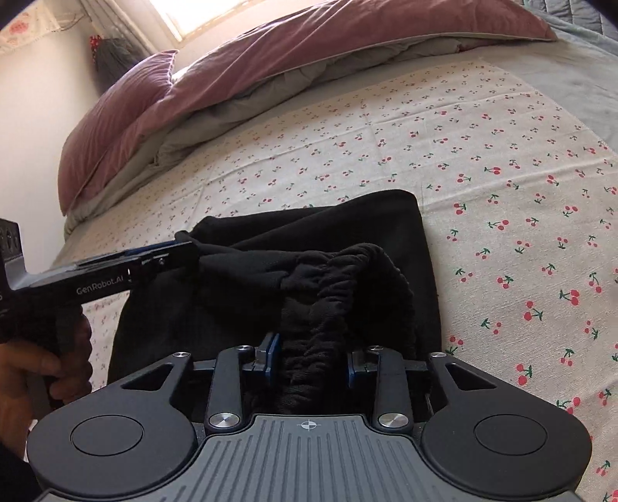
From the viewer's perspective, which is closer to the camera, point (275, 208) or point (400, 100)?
point (275, 208)

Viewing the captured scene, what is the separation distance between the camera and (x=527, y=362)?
0.133 m

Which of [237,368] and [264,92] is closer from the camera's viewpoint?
[237,368]

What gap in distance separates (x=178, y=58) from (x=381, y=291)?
268.7 centimetres

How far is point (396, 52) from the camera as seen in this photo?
1.637 ft

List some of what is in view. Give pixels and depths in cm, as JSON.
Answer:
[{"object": "waistband", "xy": [339, 285], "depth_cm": 12.5}]

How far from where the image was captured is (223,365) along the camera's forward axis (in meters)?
0.081

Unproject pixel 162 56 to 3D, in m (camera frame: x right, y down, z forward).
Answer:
(-0.509, -0.714, 0.684)

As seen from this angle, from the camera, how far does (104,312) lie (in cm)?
38.0

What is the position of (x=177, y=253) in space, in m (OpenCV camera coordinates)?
(-0.098, -0.009, 0.195)

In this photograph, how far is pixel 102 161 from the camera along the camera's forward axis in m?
0.701

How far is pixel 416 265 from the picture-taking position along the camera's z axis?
195 millimetres

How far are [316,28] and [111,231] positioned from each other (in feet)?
2.242

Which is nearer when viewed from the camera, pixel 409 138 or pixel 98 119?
pixel 409 138

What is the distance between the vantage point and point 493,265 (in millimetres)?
181

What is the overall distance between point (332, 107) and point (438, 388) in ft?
1.705

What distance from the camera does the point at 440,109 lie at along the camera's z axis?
0.330 meters

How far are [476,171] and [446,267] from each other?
4.79 inches
